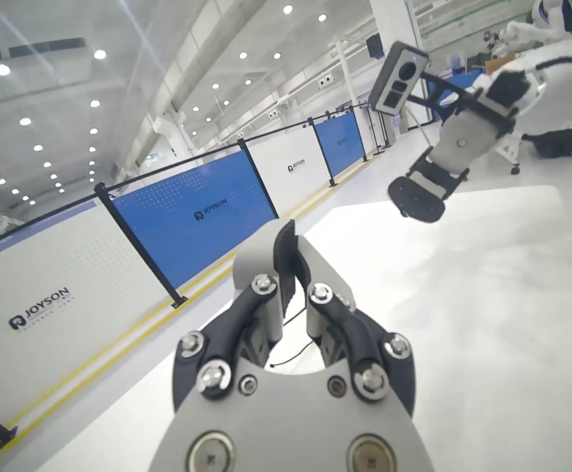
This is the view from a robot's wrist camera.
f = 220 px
camera depth of the point at (x=233, y=170): 2.4 metres
3D distance between the point at (x=236, y=30) and the point at (x=385, y=156): 3.7 metres
more remote of the point at (x=385, y=156) and the point at (x=307, y=176): The point at (x=385, y=156)
